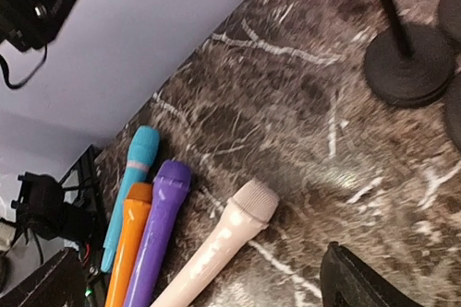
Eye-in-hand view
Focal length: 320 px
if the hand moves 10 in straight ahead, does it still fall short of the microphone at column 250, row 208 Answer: no
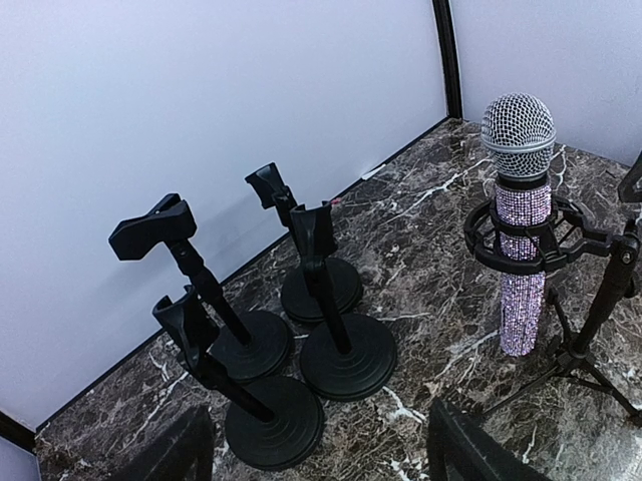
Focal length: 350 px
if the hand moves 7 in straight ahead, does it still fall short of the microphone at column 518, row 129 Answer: no
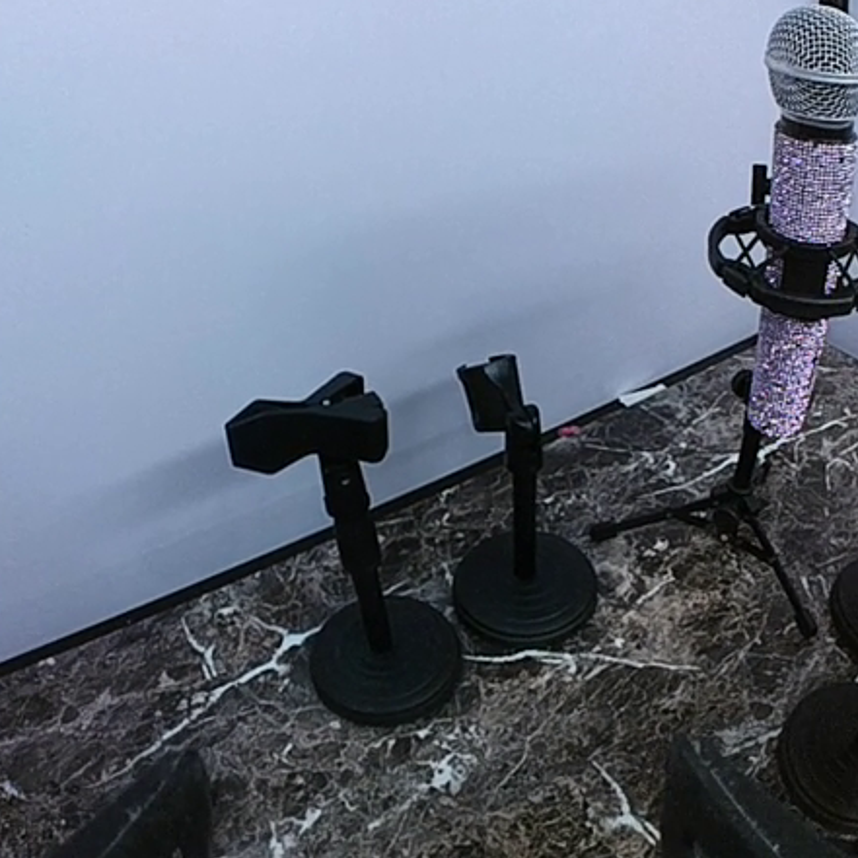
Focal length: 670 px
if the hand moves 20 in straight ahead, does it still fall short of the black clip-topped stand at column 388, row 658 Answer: no
